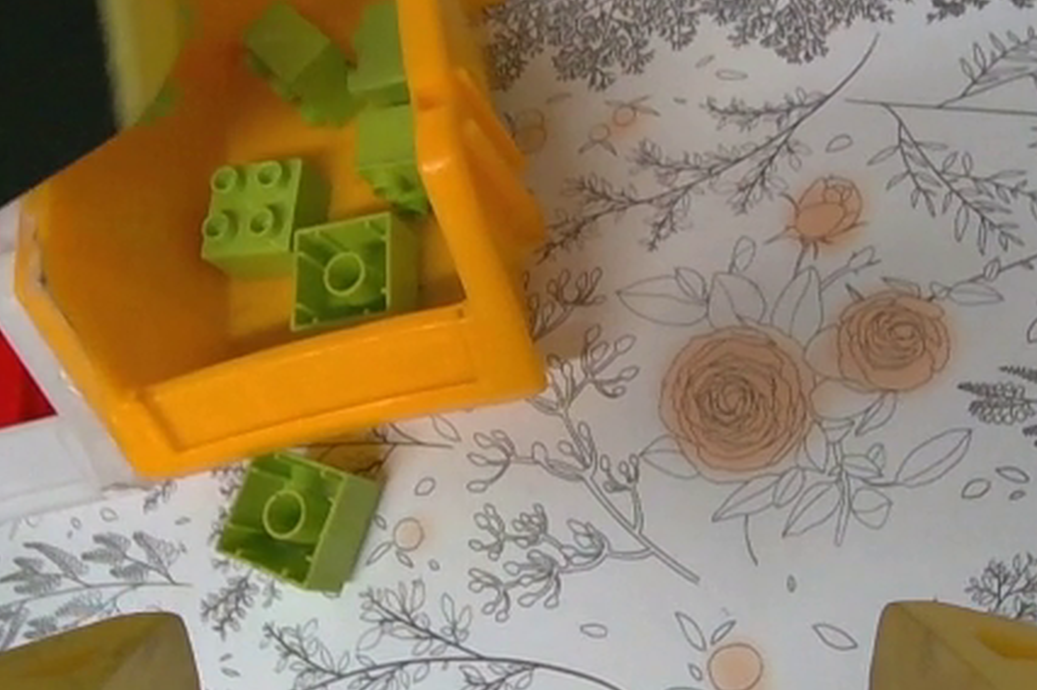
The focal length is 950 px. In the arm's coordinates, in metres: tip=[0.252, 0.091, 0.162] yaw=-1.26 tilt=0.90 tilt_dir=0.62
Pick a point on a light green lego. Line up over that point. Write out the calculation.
Light green lego: at (355, 268)
Where the gripper would land: (760, 673)
Gap right in the picture ≈ -0.101 m
Gap up in the picture ≈ 0.113 m
Picture right, in the arm's axes = (cos(yaw), sin(yaw)) = (cos(-1.26), sin(-1.26)) = (0.306, -0.952)
Picture up, in the arm's axes = (-sin(yaw), cos(yaw)) = (0.952, 0.306)
Move = gap right · picture right + gap up · picture up = -0.101 · (0.306, -0.952) + 0.113 · (0.952, 0.306) = (0.077, 0.131) m
New position = tip + move = (0.252, 0.091) + (0.077, 0.131) = (0.329, 0.222) m
Length of the move = √(0.077² + 0.131²) = 0.152 m
Already lined up (within 0.02 m)? 0.152 ≥ 0.02, so no
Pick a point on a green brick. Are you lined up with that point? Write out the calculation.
Green brick: at (263, 200)
Where the gripper would land: (760, 673)
Gap right in the picture ≈ -0.131 m
Gap up in the picture ≈ 0.139 m
Picture right, in the arm's axes = (cos(yaw), sin(yaw)) = (cos(-1.26), sin(-1.26)) = (0.306, -0.952)
Picture up, in the arm's axes = (-sin(yaw), cos(yaw)) = (0.952, 0.306)
Move = gap right · picture right + gap up · picture up = -0.131 · (0.306, -0.952) + 0.139 · (0.952, 0.306) = (0.092, 0.167) m
New position = tip + move = (0.252, 0.091) + (0.092, 0.167) = (0.344, 0.258) m
Length of the move = √(0.092² + 0.167²) = 0.191 m
Lined up (within 0.02 m)? 0.191 ≥ 0.02, so no
